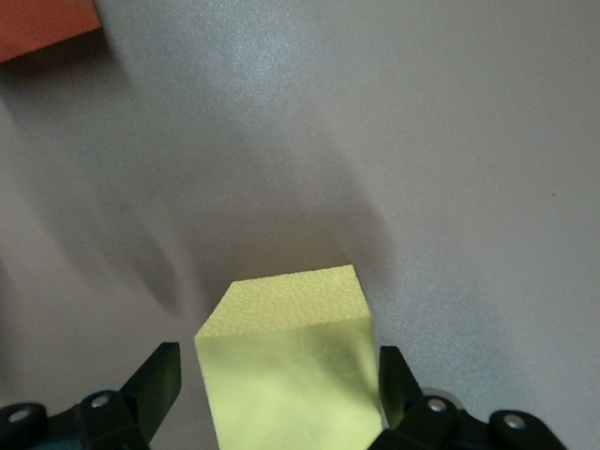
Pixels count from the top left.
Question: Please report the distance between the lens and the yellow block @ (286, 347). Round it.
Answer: 12 cm

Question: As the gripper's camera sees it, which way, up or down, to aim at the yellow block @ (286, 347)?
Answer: Up

